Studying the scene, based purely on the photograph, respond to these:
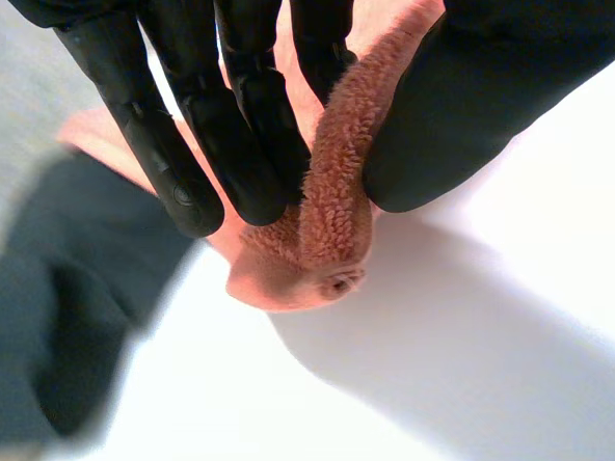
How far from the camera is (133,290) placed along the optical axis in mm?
257

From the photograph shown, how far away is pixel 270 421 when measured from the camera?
0.185 meters

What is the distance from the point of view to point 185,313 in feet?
0.813

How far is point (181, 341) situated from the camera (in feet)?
0.779

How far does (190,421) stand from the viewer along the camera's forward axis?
0.205 meters

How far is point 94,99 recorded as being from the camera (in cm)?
64.4

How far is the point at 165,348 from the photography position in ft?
0.788

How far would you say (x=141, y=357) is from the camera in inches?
9.53

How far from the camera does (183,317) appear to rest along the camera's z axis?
0.811ft
